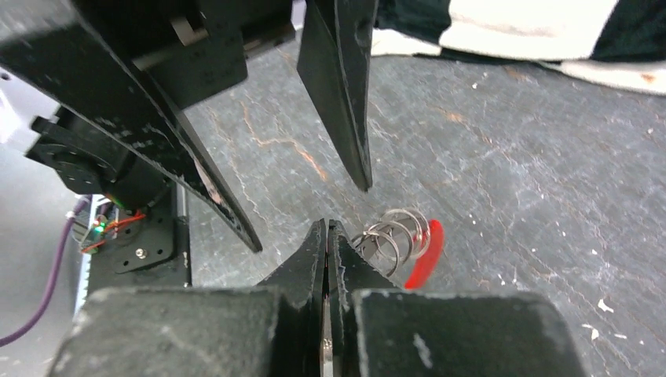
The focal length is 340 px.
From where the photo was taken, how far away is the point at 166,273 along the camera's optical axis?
0.358 m

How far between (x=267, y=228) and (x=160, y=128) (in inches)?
10.33

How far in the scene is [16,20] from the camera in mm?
72

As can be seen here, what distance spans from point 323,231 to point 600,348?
26.8 cm

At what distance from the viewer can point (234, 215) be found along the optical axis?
5.75 inches

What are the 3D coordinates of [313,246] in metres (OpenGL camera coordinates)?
(-0.006, -0.019, -0.112)

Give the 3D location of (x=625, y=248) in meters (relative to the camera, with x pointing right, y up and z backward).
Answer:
(0.254, -0.051, -0.291)

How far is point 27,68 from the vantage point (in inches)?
3.04

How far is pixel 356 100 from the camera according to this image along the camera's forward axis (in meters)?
0.143

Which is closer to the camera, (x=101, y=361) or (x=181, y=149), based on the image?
(x=101, y=361)

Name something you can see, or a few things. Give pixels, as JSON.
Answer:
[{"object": "tag", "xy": [425, 255]}]

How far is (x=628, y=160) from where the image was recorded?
330 mm

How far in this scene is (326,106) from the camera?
164 mm

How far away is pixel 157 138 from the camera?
11.4 centimetres

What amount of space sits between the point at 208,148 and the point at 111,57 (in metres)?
0.372

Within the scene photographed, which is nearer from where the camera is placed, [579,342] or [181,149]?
[181,149]

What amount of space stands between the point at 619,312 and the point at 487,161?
16.9 centimetres

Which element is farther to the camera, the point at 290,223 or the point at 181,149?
the point at 290,223
